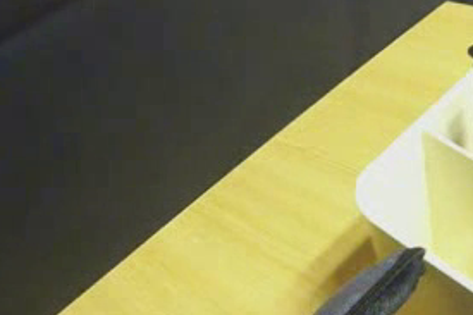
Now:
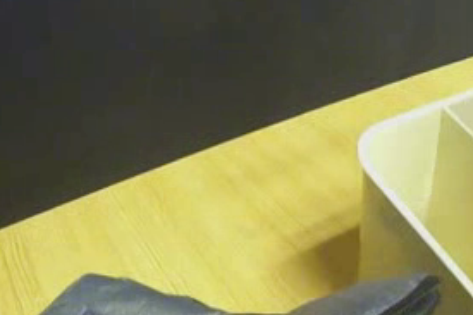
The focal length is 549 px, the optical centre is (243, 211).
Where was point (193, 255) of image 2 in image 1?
[216, 313]
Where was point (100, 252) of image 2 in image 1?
out of view
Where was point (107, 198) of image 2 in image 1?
[118, 278]
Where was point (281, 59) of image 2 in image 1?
[236, 96]
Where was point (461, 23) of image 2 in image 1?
out of view
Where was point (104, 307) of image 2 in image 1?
out of view
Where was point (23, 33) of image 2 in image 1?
out of view
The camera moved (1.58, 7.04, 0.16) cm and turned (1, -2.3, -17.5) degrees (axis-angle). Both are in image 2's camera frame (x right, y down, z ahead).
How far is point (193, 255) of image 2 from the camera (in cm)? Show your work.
In image 1: (216, 313)
Lens distortion: too large to triangulate
Estimated depth: about 54.6 cm
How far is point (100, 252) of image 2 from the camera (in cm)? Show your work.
In image 1: out of view, so can't triangulate
Estimated depth: about 55.6 cm
